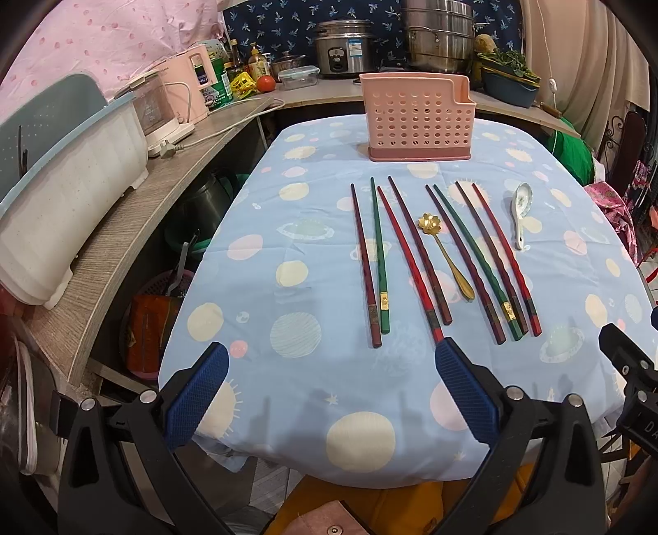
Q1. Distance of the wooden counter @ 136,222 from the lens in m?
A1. 0.281 meters.

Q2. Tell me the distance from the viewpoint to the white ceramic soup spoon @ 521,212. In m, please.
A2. 0.274 meters.

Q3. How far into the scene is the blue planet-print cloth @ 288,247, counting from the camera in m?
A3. 0.295 meters.

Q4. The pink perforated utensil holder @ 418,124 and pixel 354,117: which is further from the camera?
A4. Pixel 354,117.

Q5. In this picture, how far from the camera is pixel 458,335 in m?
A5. 0.198 meters.

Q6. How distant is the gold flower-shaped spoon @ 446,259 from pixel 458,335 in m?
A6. 0.087 meters.

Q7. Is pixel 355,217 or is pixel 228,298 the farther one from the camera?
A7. Pixel 355,217.

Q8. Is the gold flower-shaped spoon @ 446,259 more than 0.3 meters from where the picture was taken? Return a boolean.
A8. False

